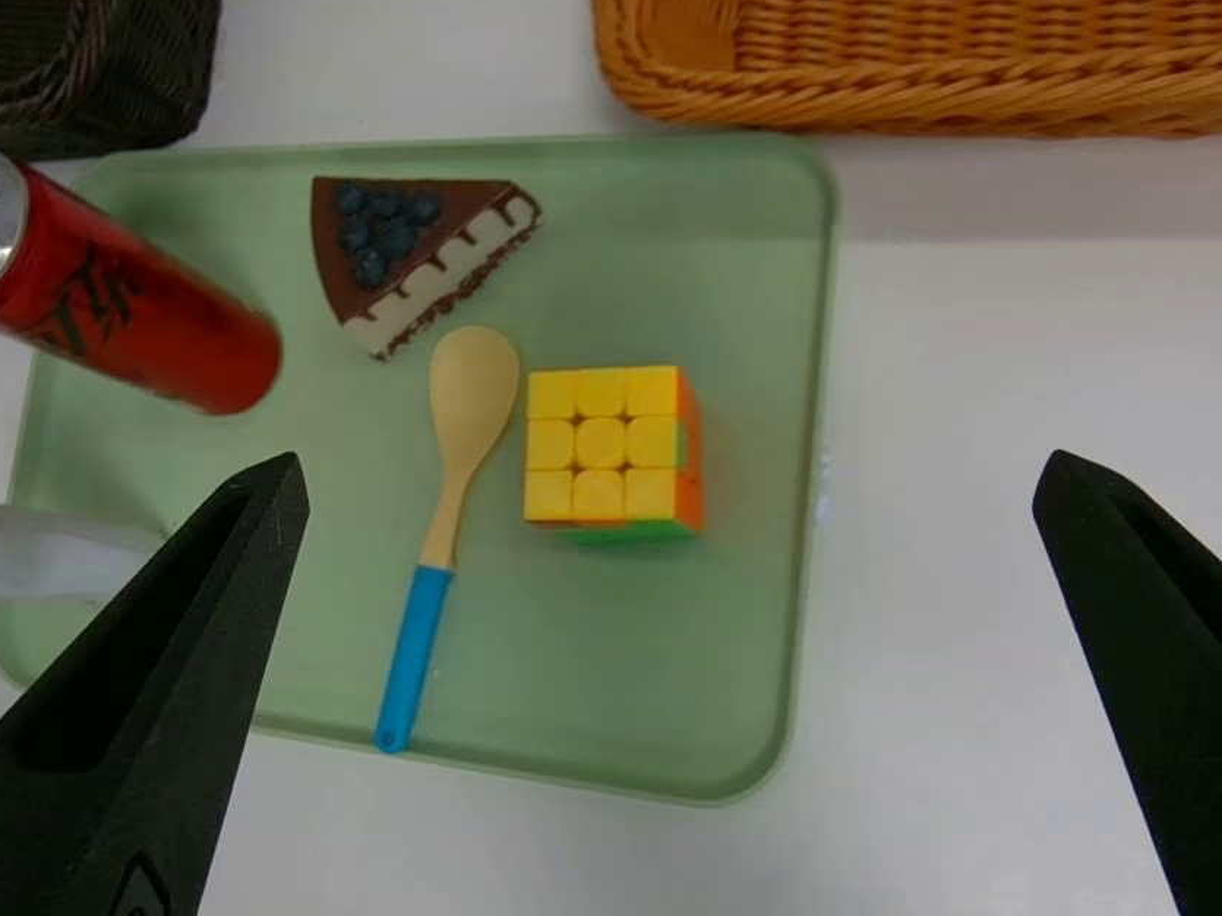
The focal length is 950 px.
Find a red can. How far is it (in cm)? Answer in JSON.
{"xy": [15, 252], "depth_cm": 30.3}
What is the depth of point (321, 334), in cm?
43.6
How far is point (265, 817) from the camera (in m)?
0.414
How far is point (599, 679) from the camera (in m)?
0.381
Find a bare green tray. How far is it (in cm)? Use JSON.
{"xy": [613, 647], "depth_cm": 38.1}
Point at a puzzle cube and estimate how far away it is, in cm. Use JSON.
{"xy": [613, 420], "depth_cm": 33.7}
